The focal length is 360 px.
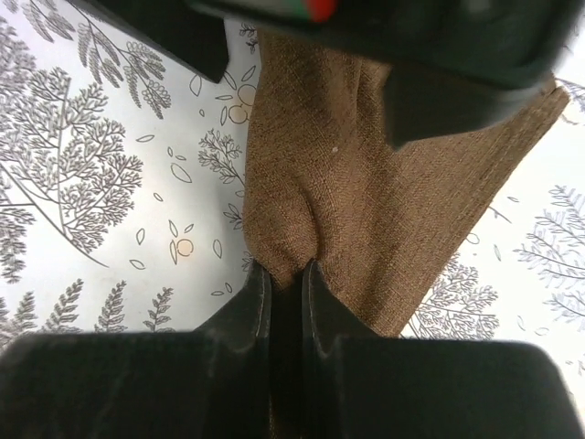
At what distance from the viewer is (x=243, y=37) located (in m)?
0.16

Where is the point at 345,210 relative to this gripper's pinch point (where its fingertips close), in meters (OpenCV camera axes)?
(0.024, -0.025, 0.003)

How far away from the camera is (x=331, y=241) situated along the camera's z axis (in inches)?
5.88

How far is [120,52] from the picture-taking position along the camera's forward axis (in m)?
0.15

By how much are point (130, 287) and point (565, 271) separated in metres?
0.20

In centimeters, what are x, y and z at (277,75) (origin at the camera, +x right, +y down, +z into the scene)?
(-0.6, -5.7, 13.8)

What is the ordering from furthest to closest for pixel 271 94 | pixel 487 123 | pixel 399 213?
pixel 399 213, pixel 271 94, pixel 487 123

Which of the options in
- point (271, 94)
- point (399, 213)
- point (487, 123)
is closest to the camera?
point (487, 123)

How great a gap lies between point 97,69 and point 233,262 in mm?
100

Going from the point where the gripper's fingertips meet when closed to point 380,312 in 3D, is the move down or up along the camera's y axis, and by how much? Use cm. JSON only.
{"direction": "down", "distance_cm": 2.1}

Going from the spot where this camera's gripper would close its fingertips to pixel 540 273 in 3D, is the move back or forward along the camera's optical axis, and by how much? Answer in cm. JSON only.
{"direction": "forward", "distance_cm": 2.4}

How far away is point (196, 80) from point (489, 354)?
15.5cm

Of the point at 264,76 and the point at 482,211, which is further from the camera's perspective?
the point at 482,211

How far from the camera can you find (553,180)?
6.79 inches

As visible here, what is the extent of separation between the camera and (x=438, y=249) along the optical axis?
0.17 m

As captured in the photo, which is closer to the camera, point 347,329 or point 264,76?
point 347,329

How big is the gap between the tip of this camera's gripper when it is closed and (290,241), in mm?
15

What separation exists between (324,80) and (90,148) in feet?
0.34

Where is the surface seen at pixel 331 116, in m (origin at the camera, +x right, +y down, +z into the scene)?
(0.015, -0.043, 0.143)

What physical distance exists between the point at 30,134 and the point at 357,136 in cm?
13.9

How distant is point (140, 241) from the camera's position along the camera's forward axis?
0.15 meters

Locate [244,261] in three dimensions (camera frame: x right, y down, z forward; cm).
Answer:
(-2.1, 1.7, 15.9)

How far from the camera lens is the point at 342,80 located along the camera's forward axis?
0.468 feet

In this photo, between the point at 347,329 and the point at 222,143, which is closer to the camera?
the point at 347,329

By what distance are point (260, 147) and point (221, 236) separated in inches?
1.70

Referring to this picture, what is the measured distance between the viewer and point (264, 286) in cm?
11.2

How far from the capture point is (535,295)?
173 mm
